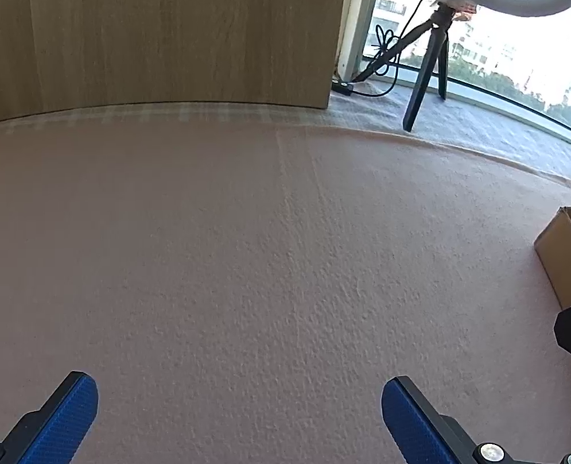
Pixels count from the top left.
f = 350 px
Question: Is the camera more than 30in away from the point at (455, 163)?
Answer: no

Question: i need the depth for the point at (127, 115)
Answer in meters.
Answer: It's 0.383m away.

